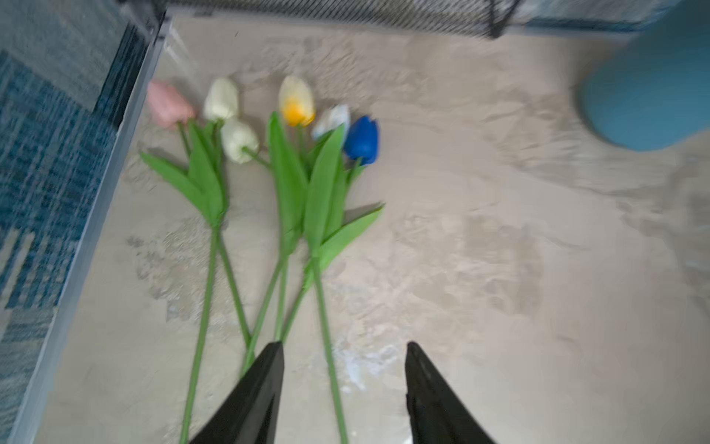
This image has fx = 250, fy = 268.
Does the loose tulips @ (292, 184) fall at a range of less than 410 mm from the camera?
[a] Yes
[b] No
[a] Yes
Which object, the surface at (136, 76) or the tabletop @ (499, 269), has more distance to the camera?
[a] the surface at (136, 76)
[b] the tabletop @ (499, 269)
[a] the surface at (136, 76)
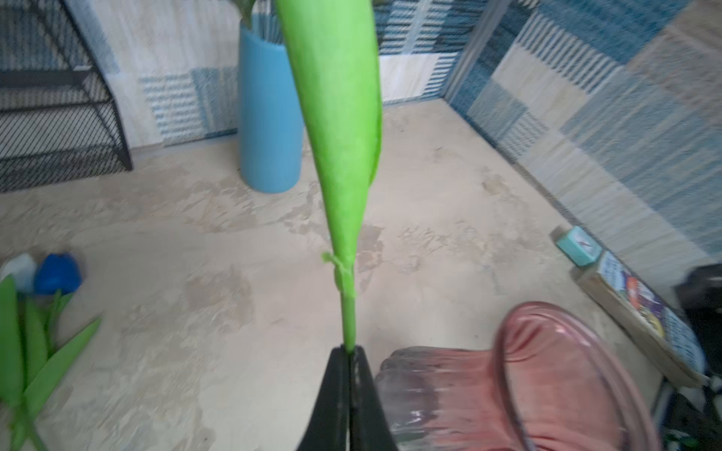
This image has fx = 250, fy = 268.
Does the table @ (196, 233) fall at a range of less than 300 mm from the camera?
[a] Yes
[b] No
[b] No
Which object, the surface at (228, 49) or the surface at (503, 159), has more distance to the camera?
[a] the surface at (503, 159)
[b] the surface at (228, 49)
[a] the surface at (503, 159)
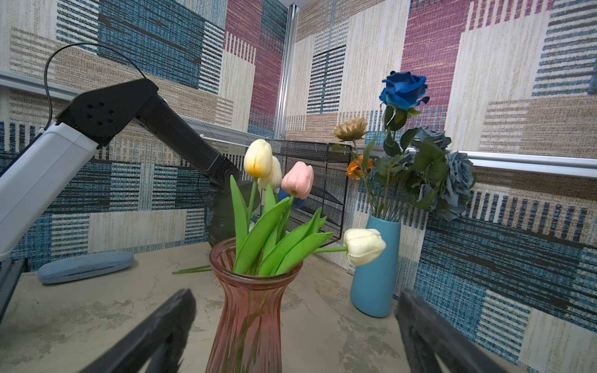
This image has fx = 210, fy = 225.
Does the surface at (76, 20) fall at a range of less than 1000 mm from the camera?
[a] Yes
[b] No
[a] Yes
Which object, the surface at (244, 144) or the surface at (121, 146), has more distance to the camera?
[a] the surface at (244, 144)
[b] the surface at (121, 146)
[a] the surface at (244, 144)
